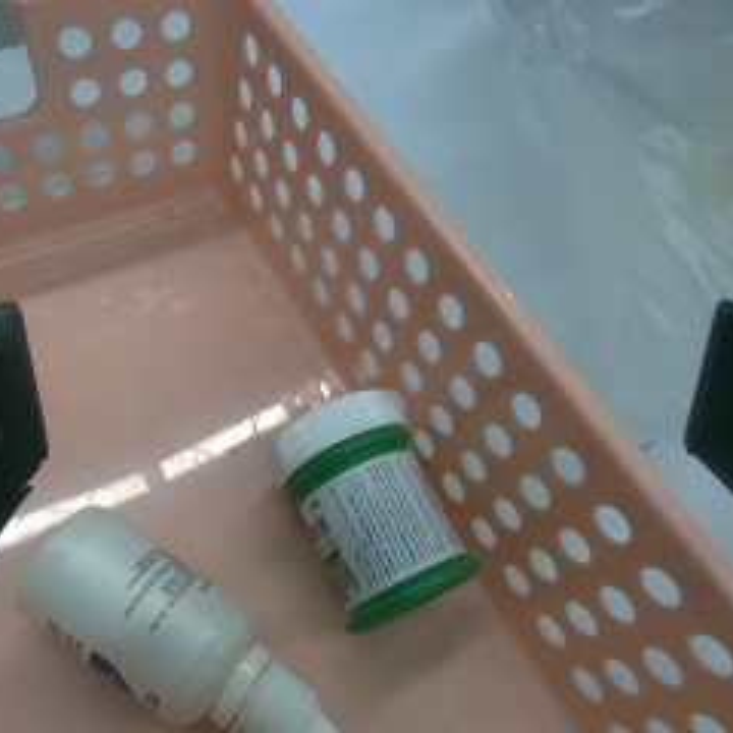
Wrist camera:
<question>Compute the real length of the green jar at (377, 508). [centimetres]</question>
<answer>I'd guess 5.7 centimetres.</answer>
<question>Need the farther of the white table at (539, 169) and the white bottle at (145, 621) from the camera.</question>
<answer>The white table is the more distant one.</answer>
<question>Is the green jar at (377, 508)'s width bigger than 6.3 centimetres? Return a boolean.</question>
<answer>false</answer>
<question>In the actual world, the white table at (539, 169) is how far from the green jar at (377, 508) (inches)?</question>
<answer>It's about 7.5 inches.</answer>
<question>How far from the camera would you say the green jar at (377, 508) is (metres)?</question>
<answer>The camera is 0.167 metres from the green jar at (377, 508).</answer>
